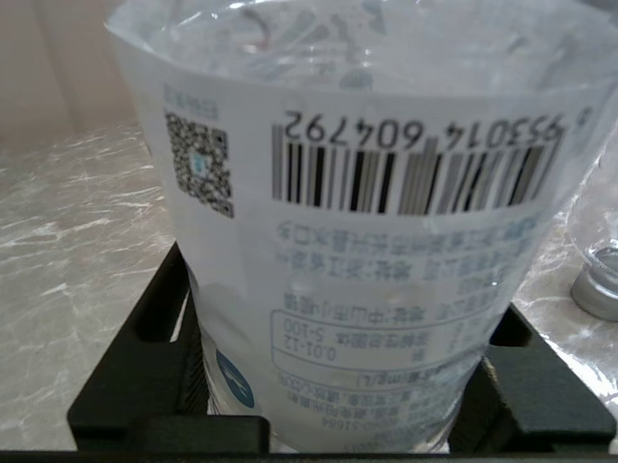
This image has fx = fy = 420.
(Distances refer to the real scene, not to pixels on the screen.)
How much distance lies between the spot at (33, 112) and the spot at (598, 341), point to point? about 47.3 centimeters
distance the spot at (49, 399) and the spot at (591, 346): about 29.3 centimeters
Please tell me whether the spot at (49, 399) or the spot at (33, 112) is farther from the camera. the spot at (33, 112)
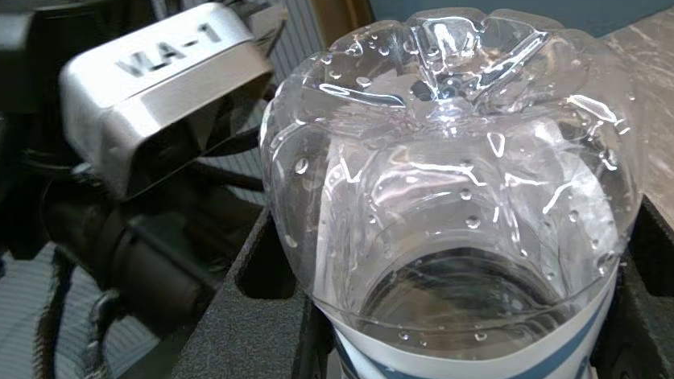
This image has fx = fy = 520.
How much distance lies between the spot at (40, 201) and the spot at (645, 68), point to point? about 52.0 centimeters
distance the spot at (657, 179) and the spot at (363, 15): about 39.5 centimeters
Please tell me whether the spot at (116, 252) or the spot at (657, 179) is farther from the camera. the spot at (657, 179)
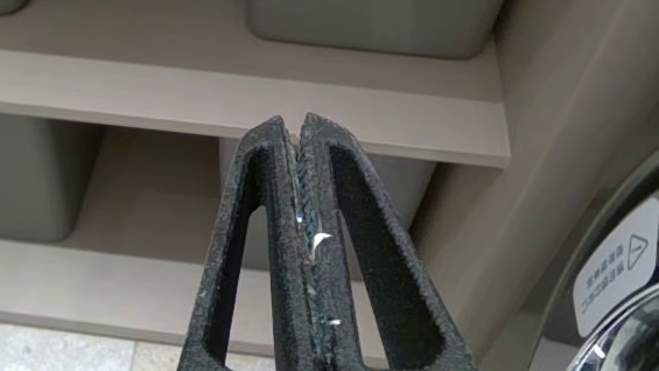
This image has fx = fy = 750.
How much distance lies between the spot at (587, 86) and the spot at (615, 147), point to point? about 6.1 centimeters
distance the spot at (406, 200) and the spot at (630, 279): about 46.3 centimeters
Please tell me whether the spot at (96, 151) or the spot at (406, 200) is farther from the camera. the spot at (96, 151)
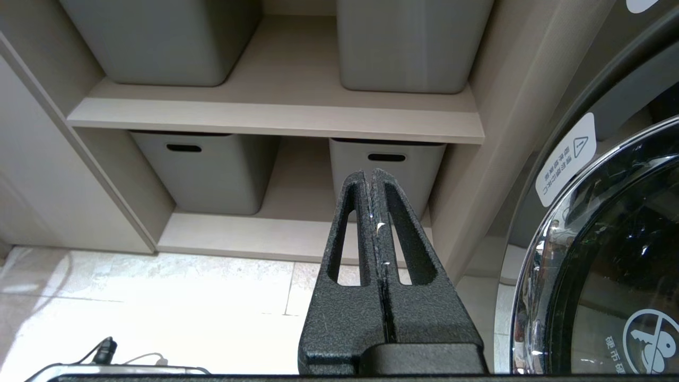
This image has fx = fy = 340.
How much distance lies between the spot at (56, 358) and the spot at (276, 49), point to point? about 82.8 centimeters
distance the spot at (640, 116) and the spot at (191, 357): about 84.6 centimeters
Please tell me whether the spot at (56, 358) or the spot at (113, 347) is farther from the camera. the spot at (56, 358)
